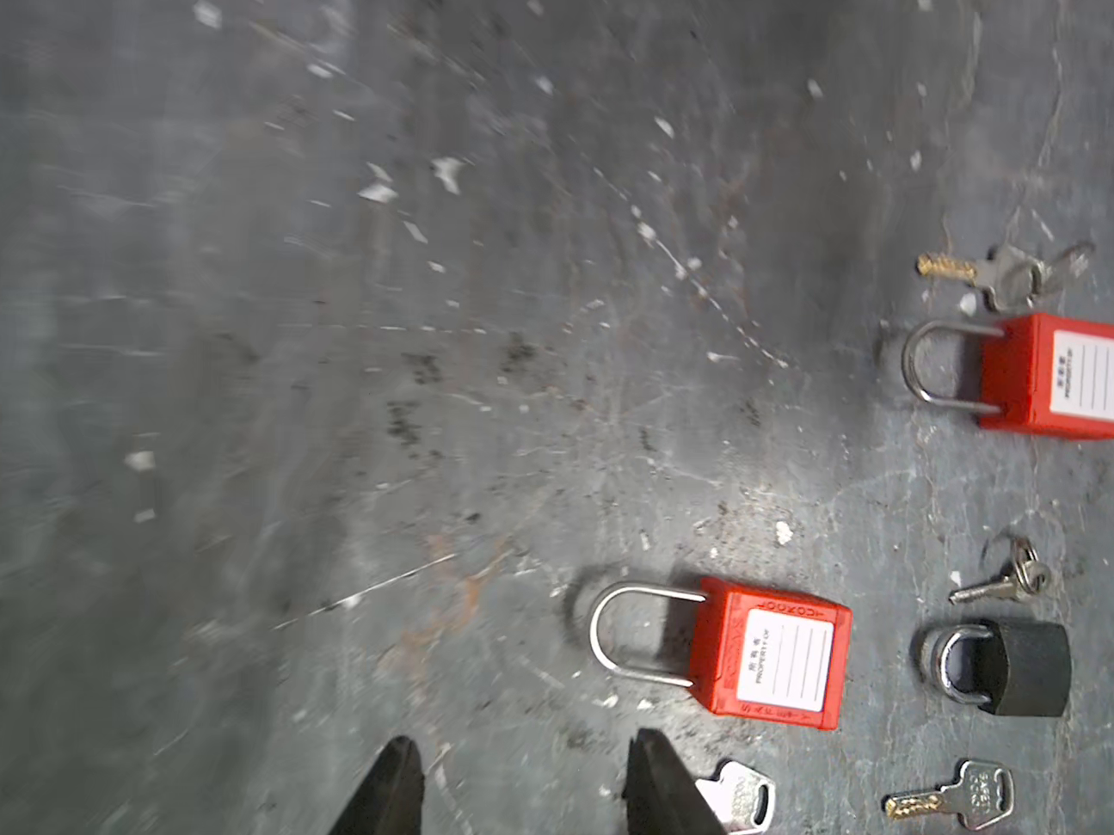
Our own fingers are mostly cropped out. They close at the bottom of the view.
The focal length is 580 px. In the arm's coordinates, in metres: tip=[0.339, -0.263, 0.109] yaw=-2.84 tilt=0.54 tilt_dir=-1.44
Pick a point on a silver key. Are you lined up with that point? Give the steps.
Silver key: at (740, 793)
Where the gripper would land: (486, 628)
Gap right in the picture ≈ 0.089 m
Gap up in the picture ≈ -0.057 m
Picture right, in the arm's axes = (cos(yaw), sin(yaw)) = (cos(-2.84), sin(-2.84)) = (-0.955, -0.297)
Picture up, in the arm's axes = (-sin(yaw), cos(yaw)) = (0.297, -0.955)
Move = gap right * picture right + gap up * picture up = 0.089 * (-0.955, -0.297) + (-0.057) * (0.297, -0.955) = (-0.102, 0.028) m
Goal = tip + move = (0.339, -0.263) + (-0.102, 0.028) = (0.237, -0.235) m
Length of the move = sqrt((-0.102)^2 + 0.028^2) = 0.106 m
Lined up (within 0.02 m)? 0.106 >= 0.02, so no
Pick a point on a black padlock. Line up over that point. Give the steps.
Black padlock: at (1020, 650)
Where the gripper would land: (486, 628)
Gap right in the picture ≈ 0.191 m
Gap up in the picture ≈ -0.011 m
Picture right, in the arm's axes = (cos(yaw), sin(yaw)) = (cos(-2.84), sin(-2.84)) = (-0.955, -0.297)
Picture up, in the arm's axes = (-sin(yaw), cos(yaw)) = (0.297, -0.955)
Move = gap right * picture right + gap up * picture up = 0.191 * (-0.955, -0.297) + (-0.011) * (0.297, -0.955) = (-0.186, -0.046) m
Goal = tip + move = (0.339, -0.263) + (-0.186, -0.046) = (0.153, -0.309) m
Length of the move = sqrt((-0.186)^2 + (-0.046)^2) = 0.192 m
Lined up already (within 0.02 m)? 0.192 >= 0.02, so no
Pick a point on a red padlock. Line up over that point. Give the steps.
Red padlock: at (1061, 367)
Where the gripper would land: (486, 628)
Gap right in the picture ≈ 0.202 m
Gap up in the picture ≈ 0.084 m
Picture right, in the arm's axes = (cos(yaw), sin(yaw)) = (cos(-2.84), sin(-2.84)) = (-0.955, -0.297)
Picture up, in the arm's axes = (-sin(yaw), cos(yaw)) = (0.297, -0.955)
Move = gap right * picture right + gap up * picture up = 0.202 * (-0.955, -0.297) + 0.084 * (0.297, -0.955) = (-0.168, -0.140) m
Goal = tip + move = (0.339, -0.263) + (-0.168, -0.140) = (0.171, -0.403) m
Length of the move = sqrt((-0.168)^2 + (-0.140)^2) = 0.219 m
Lined up already (within 0.02 m)? 0.219 >= 0.02, so no
